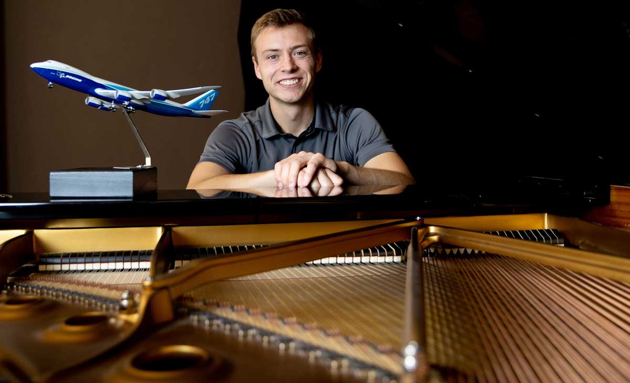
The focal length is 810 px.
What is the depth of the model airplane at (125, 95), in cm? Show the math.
Edge pixels: (29, 67), (217, 97)
Actual span ≈ 31.6 cm
Span in the image = √((217 - 29)² + (97 - 67)²) = 190 px
Depth = focal length × actual span / span in the image = 810 × 31.6 / 190 = 134.7 cm
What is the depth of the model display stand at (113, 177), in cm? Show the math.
Edge pixels: (49, 174), (157, 173)
Actual span ≈ 15.0 cm
Span in the image = √((157 - 49)² + (174 - 173)²) = 108 px
Depth = focal length × actual span / span in the image = 810 × 15.0 / 108 = 112.5 cm
